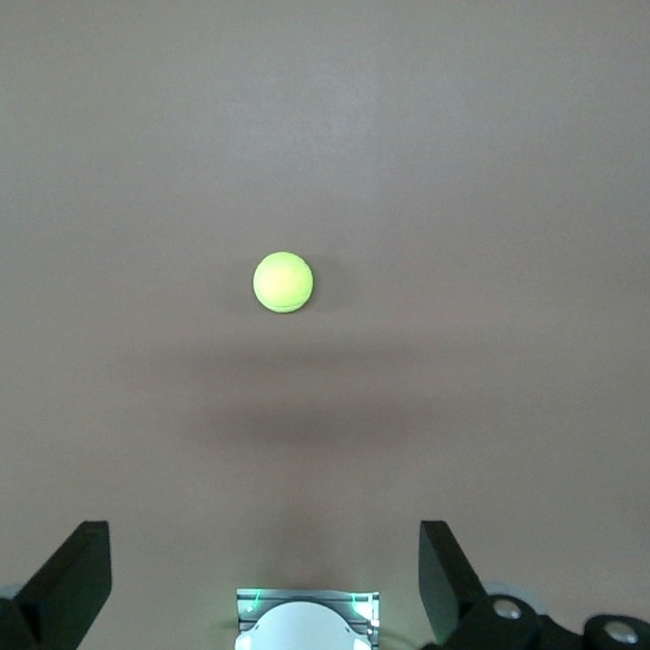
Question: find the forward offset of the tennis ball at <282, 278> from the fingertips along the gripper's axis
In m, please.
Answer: 0.398

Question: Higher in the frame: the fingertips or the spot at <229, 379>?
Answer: the spot at <229, 379>

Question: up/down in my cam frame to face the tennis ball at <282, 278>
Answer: up

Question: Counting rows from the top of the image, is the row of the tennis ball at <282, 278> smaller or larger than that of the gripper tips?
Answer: smaller

